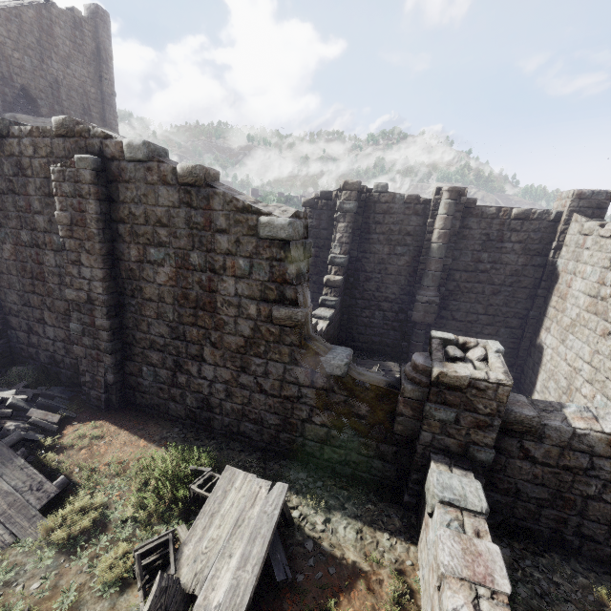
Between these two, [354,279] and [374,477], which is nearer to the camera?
[374,477]

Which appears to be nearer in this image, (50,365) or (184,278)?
(184,278)

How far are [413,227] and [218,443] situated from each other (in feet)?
39.5

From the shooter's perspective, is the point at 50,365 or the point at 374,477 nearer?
the point at 374,477

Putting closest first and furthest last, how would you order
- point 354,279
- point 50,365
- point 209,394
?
point 209,394
point 50,365
point 354,279

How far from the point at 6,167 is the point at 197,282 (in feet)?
21.1

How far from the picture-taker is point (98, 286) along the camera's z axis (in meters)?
7.82

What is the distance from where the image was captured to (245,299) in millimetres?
7078

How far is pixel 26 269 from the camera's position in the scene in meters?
9.10

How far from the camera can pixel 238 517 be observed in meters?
5.26

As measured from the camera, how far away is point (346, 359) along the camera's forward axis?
261 inches

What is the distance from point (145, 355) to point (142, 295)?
1.73 metres

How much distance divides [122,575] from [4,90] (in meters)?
28.3

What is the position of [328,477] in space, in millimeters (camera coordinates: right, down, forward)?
(562, 4138, 7336)

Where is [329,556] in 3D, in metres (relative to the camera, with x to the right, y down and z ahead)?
(0.44, 4.54, 5.54)

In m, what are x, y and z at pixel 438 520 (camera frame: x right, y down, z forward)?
(2.05, 3.31, 4.70)

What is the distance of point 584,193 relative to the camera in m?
11.8

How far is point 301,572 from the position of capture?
5.17 metres

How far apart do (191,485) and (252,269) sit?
454 centimetres

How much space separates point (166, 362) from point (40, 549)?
4124 mm

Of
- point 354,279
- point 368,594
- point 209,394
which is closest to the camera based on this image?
point 368,594

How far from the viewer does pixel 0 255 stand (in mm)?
9320

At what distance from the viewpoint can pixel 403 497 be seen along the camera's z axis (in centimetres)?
677
